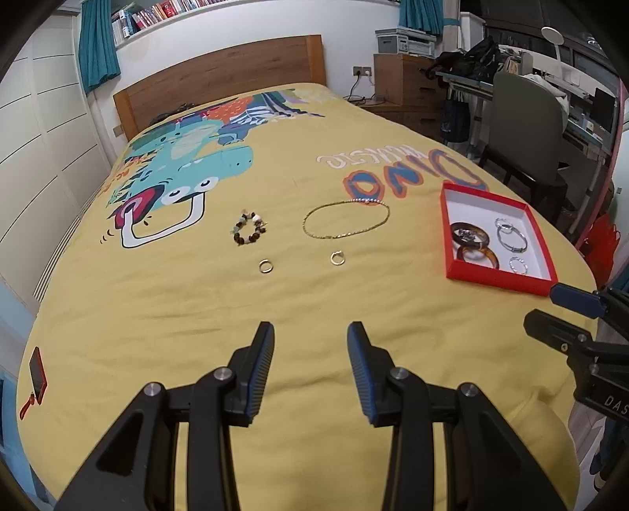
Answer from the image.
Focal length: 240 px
### Is the spot at pixel (x=230, y=197) further back in the scene than the yellow bedspread seen at (x=157, y=315)? Yes or no?
yes

### Determine whether the spot at pixel (x=283, y=329) or the spot at pixel (x=155, y=146) is closer to the camera. Reply in plain English.
The spot at pixel (x=283, y=329) is closer.

### Give the depth of the spot at pixel (x=228, y=109) relative to the camera. Reply in plain English.
109.3cm.

### Say the depth of the spot at pixel (x=251, y=448). Reply in plain English.
Around 19.0cm.

### Looking at this photo, what's the depth of the spot at pixel (x=512, y=214)? Reply in plain English.
Depth: 36.1cm.

### is the camera less than 110cm away from the spot at pixel (x=287, y=206)
Yes or no?
yes

